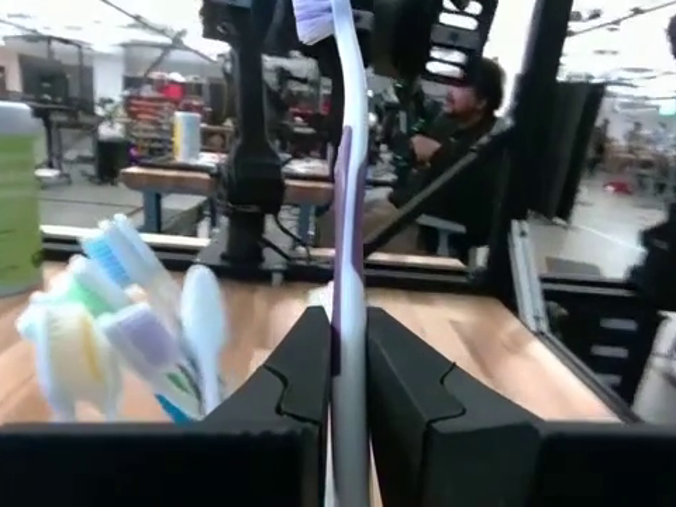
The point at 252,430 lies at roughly 1.3 inches from the camera.
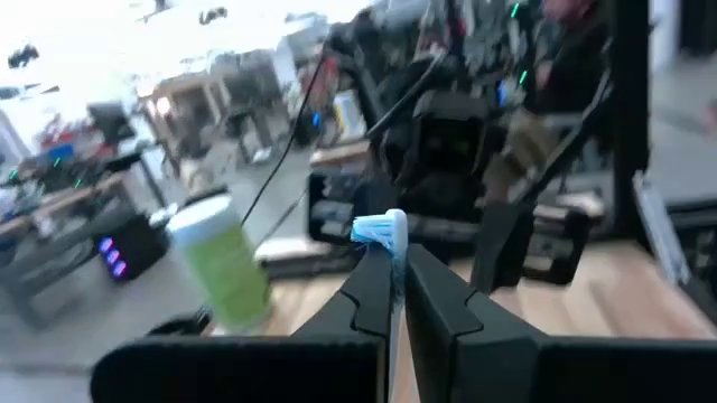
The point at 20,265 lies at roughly 99.2 inches from the camera.
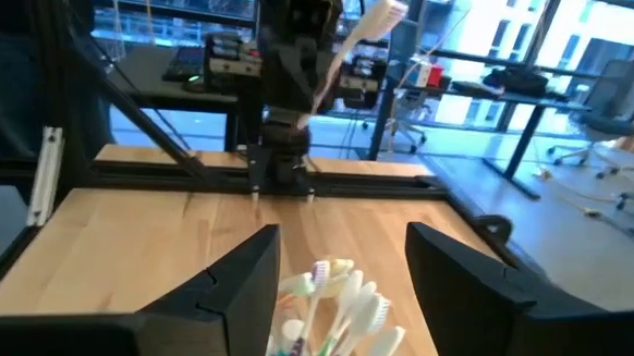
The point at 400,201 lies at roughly 29.1 inches from the camera.
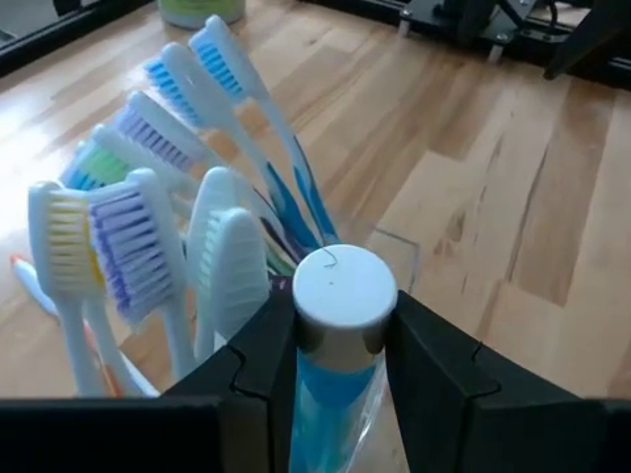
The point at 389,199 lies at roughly 13.4 inches from the camera.
